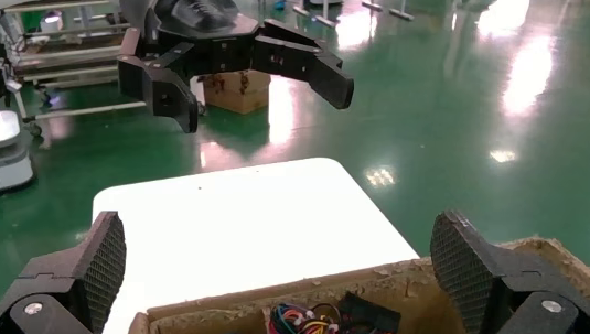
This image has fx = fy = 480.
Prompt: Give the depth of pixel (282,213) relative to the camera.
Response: roughly 0.96 m

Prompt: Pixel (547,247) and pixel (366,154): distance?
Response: roughly 2.02 m

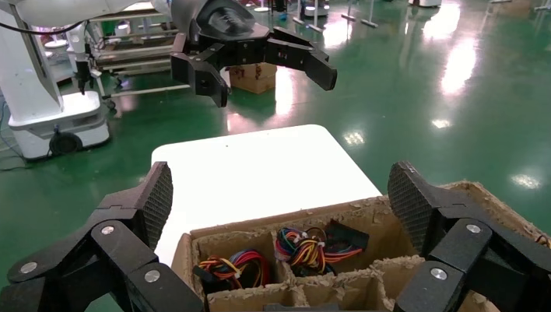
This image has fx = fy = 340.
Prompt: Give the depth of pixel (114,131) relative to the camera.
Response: roughly 2.26 m

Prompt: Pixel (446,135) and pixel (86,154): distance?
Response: roughly 2.28 m

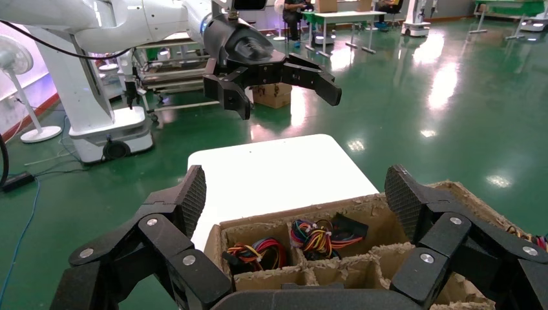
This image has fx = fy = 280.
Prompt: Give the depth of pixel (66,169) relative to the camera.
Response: roughly 1.97 m

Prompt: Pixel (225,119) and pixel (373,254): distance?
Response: roughly 2.44 m

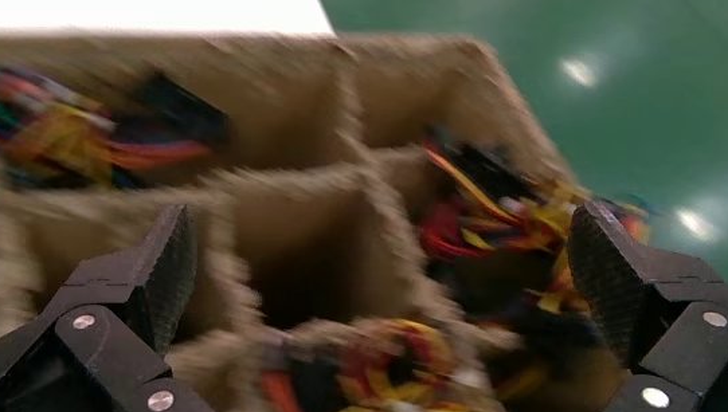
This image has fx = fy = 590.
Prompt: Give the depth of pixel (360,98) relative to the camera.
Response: roughly 0.37 m

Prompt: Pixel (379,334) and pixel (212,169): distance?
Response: roughly 0.15 m

